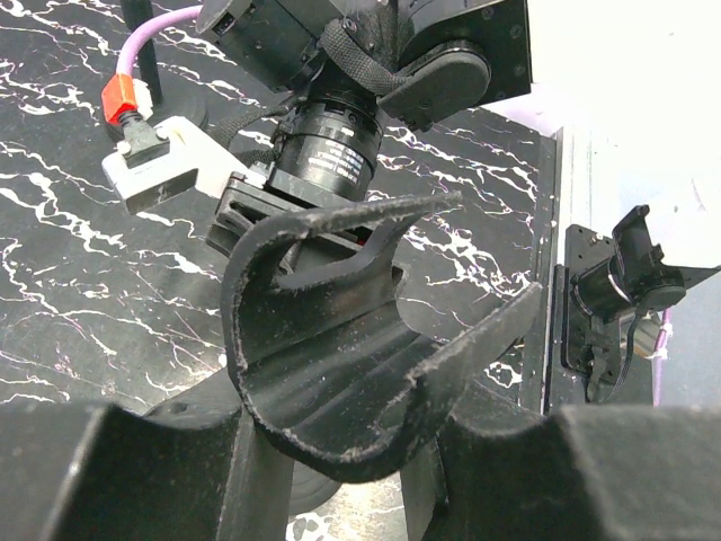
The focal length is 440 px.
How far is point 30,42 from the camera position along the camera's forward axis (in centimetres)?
48.4

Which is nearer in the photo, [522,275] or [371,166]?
[371,166]

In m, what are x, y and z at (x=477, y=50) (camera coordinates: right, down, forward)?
(0.059, -0.106, 0.208)

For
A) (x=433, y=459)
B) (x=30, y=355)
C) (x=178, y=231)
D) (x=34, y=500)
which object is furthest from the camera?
(x=178, y=231)

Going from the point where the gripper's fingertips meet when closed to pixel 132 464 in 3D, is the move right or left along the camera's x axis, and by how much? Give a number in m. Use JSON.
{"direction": "left", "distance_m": 0.017}

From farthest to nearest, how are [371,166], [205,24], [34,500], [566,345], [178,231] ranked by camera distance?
[566,345] → [178,231] → [371,166] → [205,24] → [34,500]

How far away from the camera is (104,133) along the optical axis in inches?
18.05

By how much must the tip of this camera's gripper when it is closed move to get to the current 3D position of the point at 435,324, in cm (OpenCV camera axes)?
(8.9, 3.4, 31.3)

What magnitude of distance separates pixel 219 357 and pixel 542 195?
1.548 ft

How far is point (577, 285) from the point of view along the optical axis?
52.0cm

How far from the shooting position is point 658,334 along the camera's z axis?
53.4 centimetres

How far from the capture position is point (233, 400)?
7.9 cm

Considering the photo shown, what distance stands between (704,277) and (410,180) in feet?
1.022

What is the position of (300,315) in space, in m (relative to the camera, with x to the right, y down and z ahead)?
(-0.010, 0.008, 0.085)

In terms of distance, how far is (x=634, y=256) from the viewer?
0.423 meters

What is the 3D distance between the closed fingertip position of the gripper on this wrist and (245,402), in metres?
0.073

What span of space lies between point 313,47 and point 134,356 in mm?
290

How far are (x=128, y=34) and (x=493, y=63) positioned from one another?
493 mm

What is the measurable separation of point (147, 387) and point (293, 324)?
33.6 centimetres

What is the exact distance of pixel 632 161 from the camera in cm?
67.0

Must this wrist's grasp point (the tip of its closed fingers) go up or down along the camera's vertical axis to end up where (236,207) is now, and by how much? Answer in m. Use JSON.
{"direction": "up", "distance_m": 0.050}

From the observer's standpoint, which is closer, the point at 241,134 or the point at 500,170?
the point at 241,134

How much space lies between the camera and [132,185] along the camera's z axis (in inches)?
8.28

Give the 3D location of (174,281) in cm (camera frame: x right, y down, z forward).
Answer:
(-16.6, 0.7, 41.1)

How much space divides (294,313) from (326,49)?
0.612 ft

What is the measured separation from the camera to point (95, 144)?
17.74 inches

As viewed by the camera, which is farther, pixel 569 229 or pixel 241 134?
pixel 569 229
